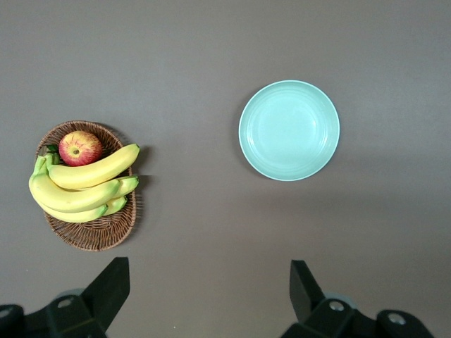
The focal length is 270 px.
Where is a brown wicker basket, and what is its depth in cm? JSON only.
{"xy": [97, 235], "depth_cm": 60.1}
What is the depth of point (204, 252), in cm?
61.3
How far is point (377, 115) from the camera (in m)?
0.554
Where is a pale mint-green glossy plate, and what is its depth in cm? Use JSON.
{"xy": [289, 133], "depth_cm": 56.1}
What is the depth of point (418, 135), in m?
0.557
